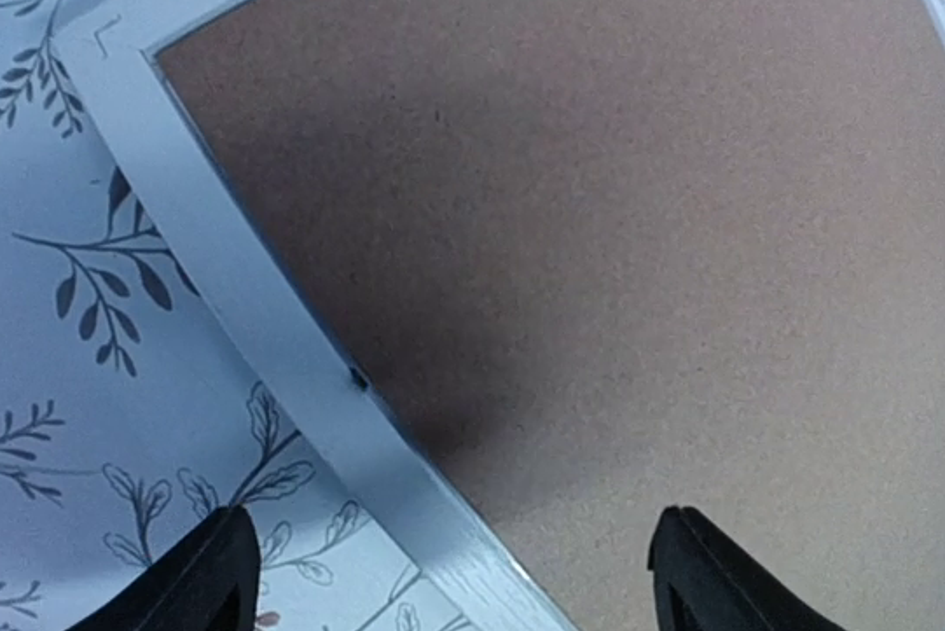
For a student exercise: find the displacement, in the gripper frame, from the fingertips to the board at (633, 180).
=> 44 mm right, then 39 mm up, then 75 mm forward.
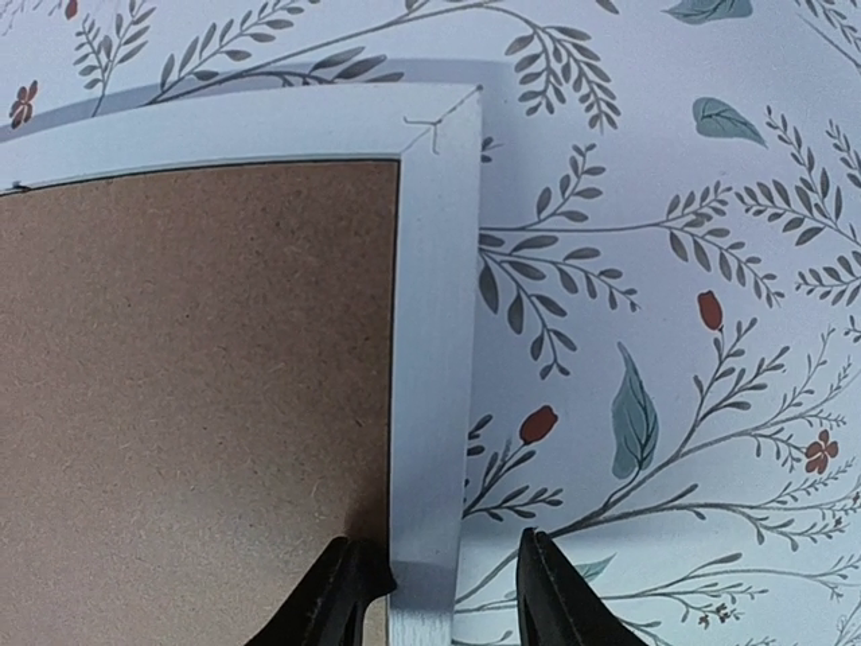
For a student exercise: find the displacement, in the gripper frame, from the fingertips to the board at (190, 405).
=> 56 mm left, then 30 mm up, then 14 mm forward.
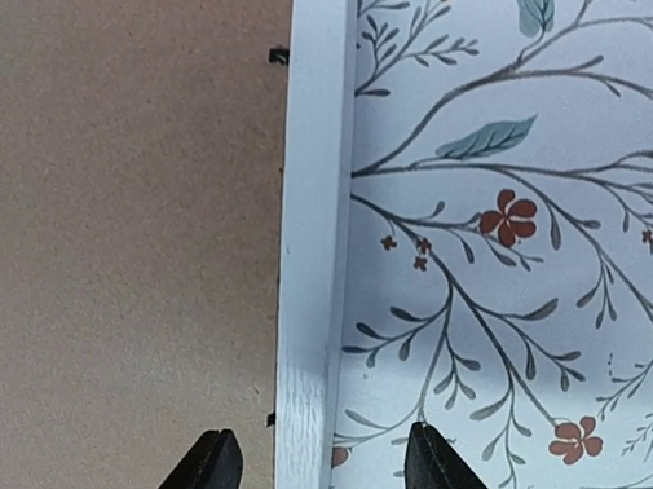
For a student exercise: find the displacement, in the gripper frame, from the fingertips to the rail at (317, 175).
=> 0 mm left, then 50 mm up, then 45 mm forward.
